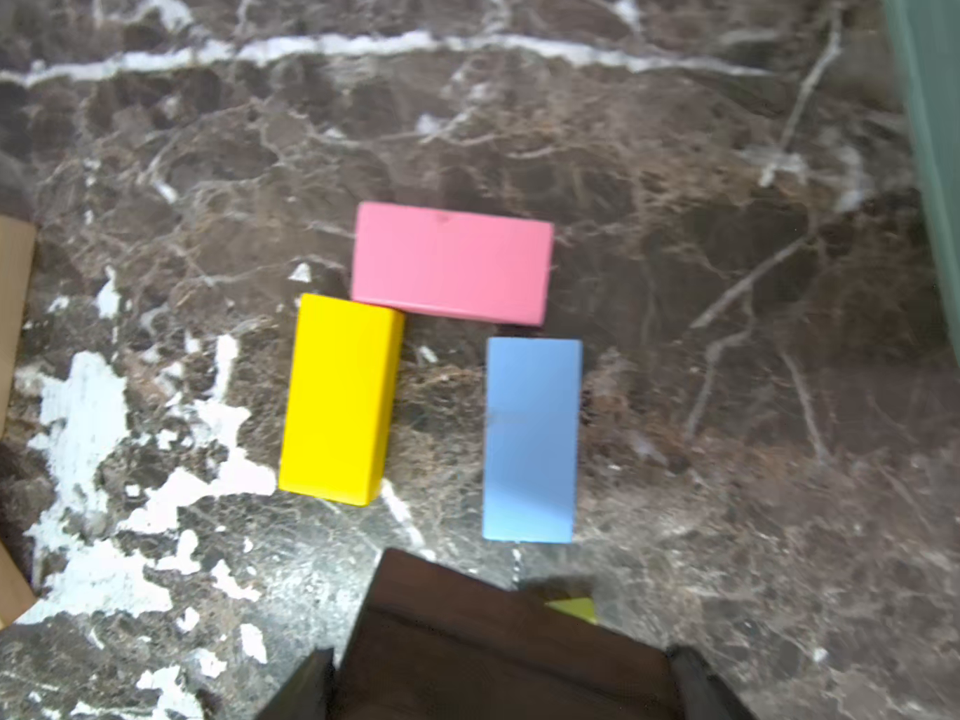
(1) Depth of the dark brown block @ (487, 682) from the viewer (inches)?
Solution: 3.2 inches
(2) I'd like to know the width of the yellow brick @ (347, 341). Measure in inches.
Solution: 1.3 inches
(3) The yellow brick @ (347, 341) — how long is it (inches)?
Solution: 2.3 inches
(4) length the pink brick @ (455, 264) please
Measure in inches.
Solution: 2.4 inches
